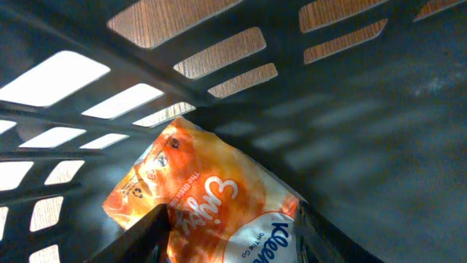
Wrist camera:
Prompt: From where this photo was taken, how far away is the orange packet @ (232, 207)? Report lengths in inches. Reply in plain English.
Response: Maybe 3.6 inches.

